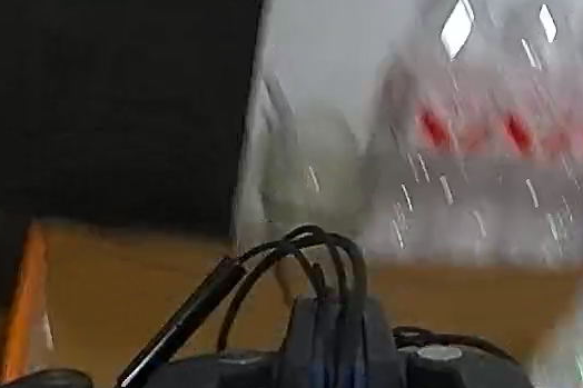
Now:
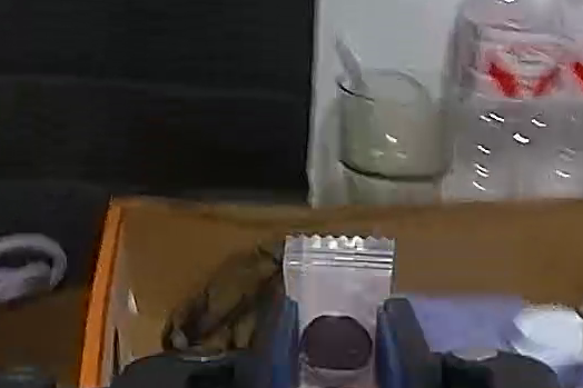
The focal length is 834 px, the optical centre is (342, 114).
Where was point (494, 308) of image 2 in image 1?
hidden
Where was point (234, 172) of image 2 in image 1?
[157, 212]
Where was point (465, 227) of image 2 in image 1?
[391, 284]
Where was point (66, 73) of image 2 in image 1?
out of view
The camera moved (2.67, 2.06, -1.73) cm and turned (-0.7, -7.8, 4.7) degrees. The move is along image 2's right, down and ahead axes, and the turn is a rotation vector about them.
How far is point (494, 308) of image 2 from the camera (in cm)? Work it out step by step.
Match in image 1: hidden, so can't triangulate
Depth by eye ≈ 47.1 cm
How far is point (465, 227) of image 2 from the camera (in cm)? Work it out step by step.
Match in image 1: (391, 284)
Lens distortion: small
Without the rotation = (391, 284) rotated by (0.7, 7.8, -4.7) degrees = (520, 267)
Parallax in x = 520 - 465 = 55 px
Pixels from centre = 520 - 342 = 178 px
Depth = (focal length · move right - pixels from centre · move ahead) / parallax = (834 · 2.67 - 178 · (-1.73)) / 55 = (2226.78 - (-307.94)) / 55 = 2534.72 / 55 = 46.1 cm
